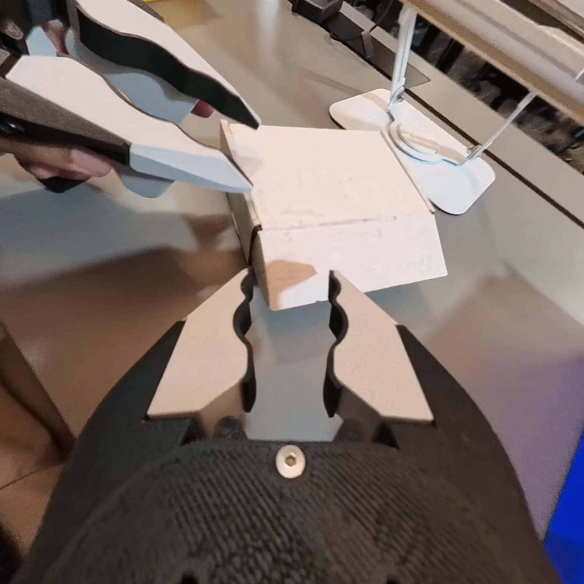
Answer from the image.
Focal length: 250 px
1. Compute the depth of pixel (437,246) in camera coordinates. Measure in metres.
Close to 0.197 m.
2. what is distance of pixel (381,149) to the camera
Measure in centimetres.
22.0 cm from the camera.
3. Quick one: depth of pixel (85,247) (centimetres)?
It's about 17.6 cm away.
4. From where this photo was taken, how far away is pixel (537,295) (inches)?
10.6 in from the camera.
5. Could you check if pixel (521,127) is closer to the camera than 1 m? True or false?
False
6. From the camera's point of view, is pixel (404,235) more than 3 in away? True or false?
True
